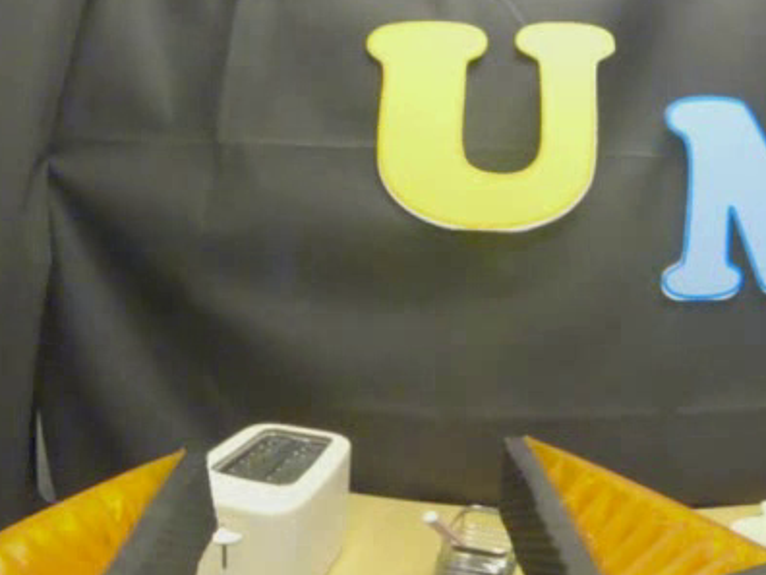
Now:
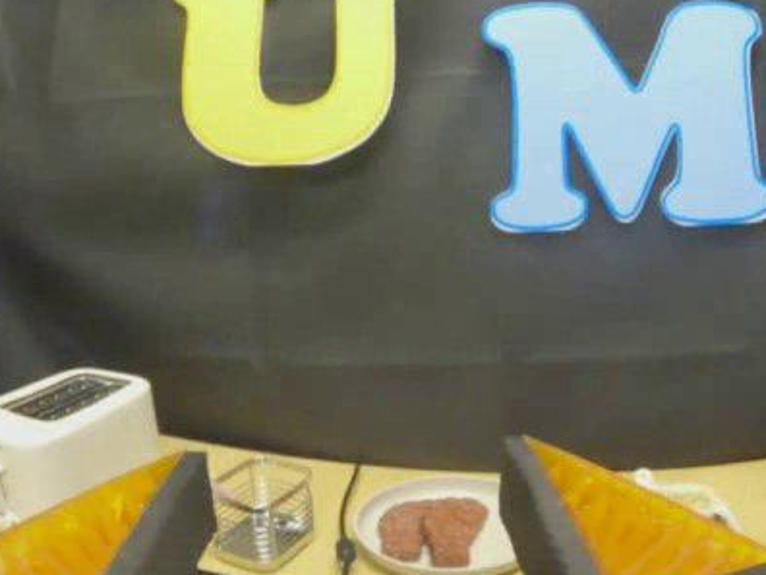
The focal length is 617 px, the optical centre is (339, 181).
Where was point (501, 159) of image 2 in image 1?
[674, 235]
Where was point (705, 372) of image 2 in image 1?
out of view
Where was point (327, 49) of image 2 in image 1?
[532, 123]
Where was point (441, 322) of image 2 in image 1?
[616, 379]
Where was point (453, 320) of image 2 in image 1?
[626, 377]
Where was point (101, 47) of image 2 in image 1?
[282, 89]
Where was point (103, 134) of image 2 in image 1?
[283, 179]
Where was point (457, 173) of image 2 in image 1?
[634, 245]
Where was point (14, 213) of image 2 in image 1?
[166, 252]
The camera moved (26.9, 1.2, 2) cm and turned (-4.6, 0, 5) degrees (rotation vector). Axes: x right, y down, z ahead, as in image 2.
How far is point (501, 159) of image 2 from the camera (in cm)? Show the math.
Same point in image 1: (674, 235)
Lens distortion: too large to triangulate
Estimated depth: about 73.6 cm
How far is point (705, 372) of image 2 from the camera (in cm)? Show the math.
Same point in image 1: out of view, so can't triangulate
Estimated depth: about 62.9 cm
